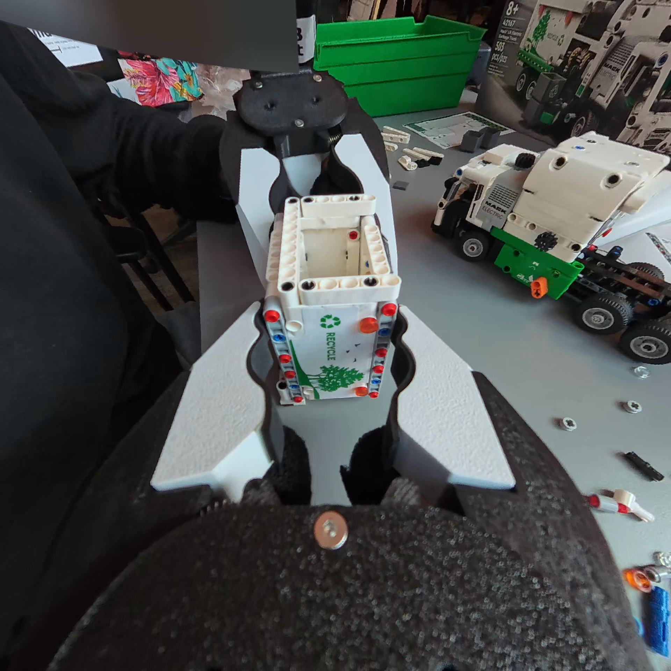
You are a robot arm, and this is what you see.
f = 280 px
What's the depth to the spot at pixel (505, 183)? About 0.217 m.
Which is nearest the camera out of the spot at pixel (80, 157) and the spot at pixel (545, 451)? The spot at pixel (545, 451), it seems.
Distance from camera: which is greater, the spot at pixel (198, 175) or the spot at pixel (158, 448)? The more distant is the spot at pixel (198, 175).
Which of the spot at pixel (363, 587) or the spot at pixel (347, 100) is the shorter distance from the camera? The spot at pixel (363, 587) is in front.
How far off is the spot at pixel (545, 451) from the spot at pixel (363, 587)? Close to 0.052 m.
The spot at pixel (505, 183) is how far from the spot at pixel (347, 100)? Estimated: 0.132 m.
